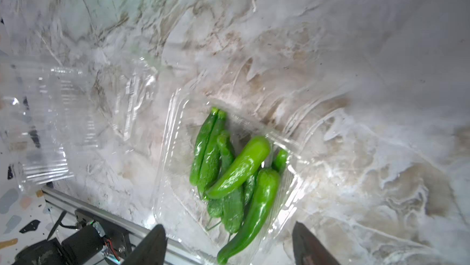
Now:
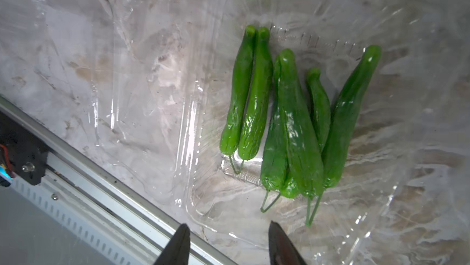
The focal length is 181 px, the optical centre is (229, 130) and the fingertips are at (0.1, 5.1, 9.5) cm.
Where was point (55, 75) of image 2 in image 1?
[116, 184]
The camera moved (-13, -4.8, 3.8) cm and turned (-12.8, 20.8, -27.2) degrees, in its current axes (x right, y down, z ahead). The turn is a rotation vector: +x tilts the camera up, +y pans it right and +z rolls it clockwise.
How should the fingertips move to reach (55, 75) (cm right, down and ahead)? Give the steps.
Same point in image 1: (116, 184)
Lens distortion: small
With the camera's turn undone = (116, 184) rotated by (12.8, -20.8, 27.2) degrees = (-14, 57)
Shift in x = -14 - 55 = -69 px
Pixels from centre = -14 - 229 = -243 px
Depth = (focal length * move right - pixels from centre * move ahead) / shift = (181 * (-13) - (-243) * 3.8) / (-69) = (-2353 - (-923.4)) / (-69) = -1429.6 / (-69) = 20.7 cm
Right of the camera: about -19.9 cm
Down from the camera: about -5.8 cm
Offset = (right, down, depth) - fingertips = (-19.9, -5.8, 20.7) - (0.1, 5.1, 9.5) = (-20.0, -10.9, 11.2) cm
Between the fingers? no
